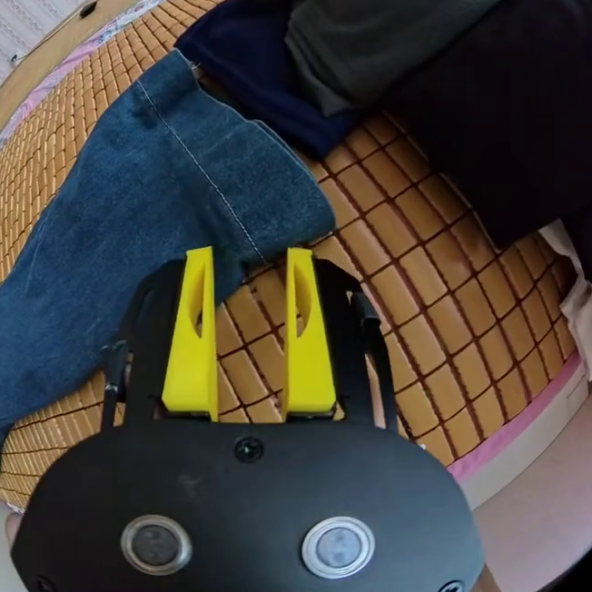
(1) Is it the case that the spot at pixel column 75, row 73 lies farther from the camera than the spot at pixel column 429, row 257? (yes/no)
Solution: yes
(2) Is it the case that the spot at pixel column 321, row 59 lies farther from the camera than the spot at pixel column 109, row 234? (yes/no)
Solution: no
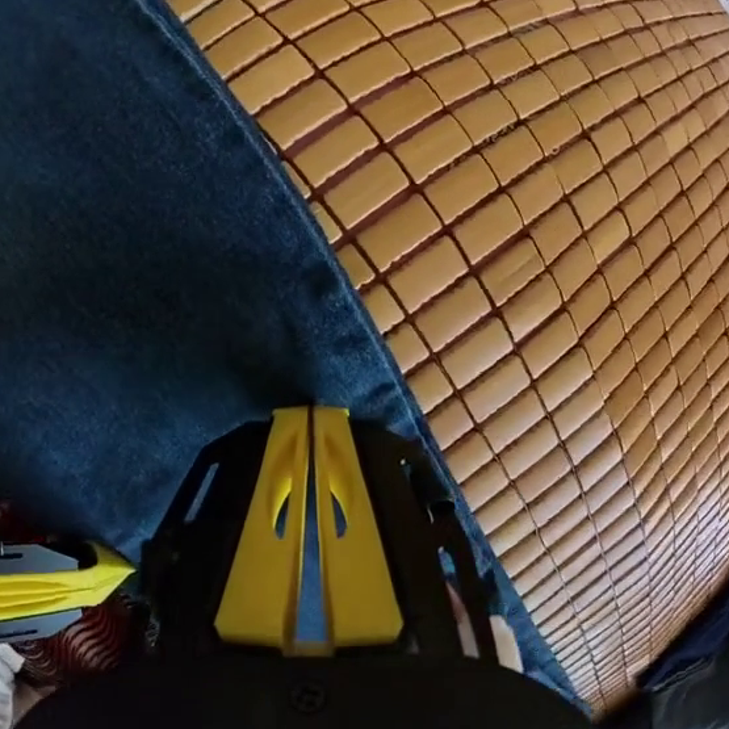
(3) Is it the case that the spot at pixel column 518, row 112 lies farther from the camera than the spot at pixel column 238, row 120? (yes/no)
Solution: yes
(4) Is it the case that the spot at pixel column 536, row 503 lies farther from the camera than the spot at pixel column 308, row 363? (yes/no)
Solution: yes
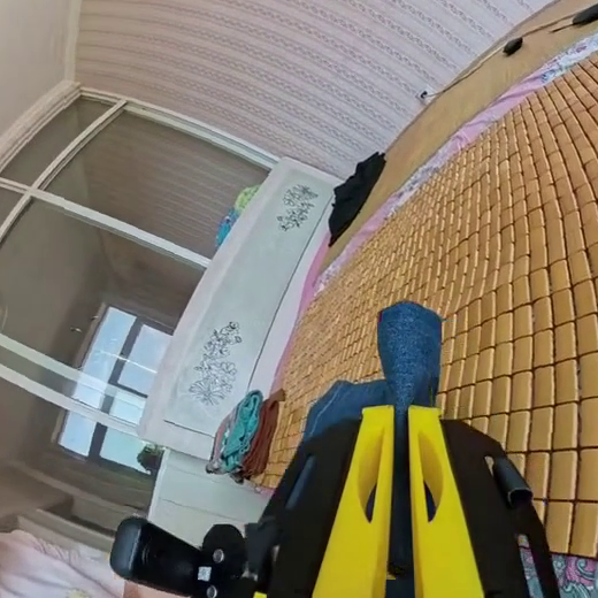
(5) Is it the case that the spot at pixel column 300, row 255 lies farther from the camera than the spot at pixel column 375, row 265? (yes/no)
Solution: yes
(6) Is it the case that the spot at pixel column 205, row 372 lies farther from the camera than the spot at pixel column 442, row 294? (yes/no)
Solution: yes
